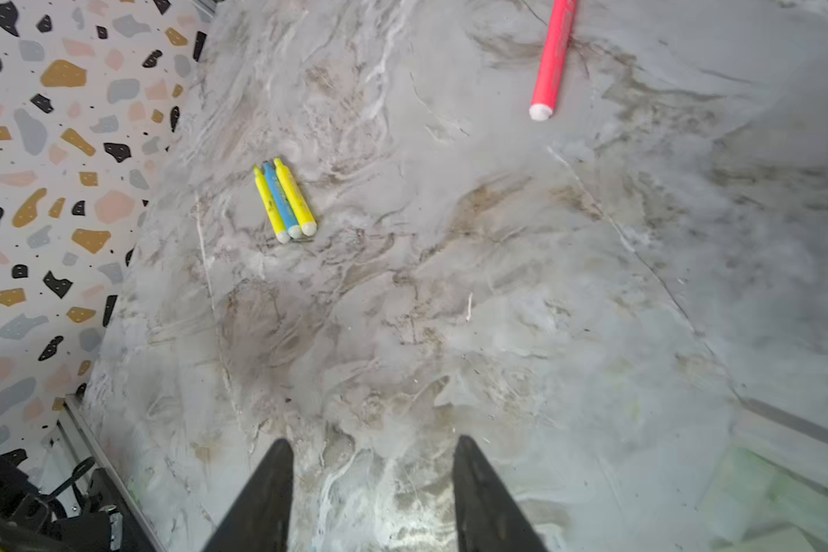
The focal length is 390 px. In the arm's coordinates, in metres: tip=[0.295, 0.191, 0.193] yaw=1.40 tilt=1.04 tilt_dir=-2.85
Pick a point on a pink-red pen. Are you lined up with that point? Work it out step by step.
Pink-red pen: at (552, 49)
Where the gripper would land if lowered vertically: (556, 434)
Error right in the image ≈ 0.045 m
Error up in the image ≈ 0.231 m
Image right, in the arm's axes = (cos(yaw), sin(yaw)) = (cos(1.40), sin(1.40)) = (0.170, 0.985)
Image up, in the arm's axes = (-sin(yaw), cos(yaw)) = (-0.985, 0.170)
Move = error right × image right + error up × image up = 0.045 × (0.170, 0.985) + 0.231 × (-0.985, 0.170) = (-0.220, 0.084) m
Goal = tip + move = (0.295, 0.191) + (-0.220, 0.084) = (0.075, 0.275) m
Distance to move = √((-0.220)² + 0.084²) = 0.235 m
Lined up (within 0.02 m)? 0.235 ≥ 0.02, so no
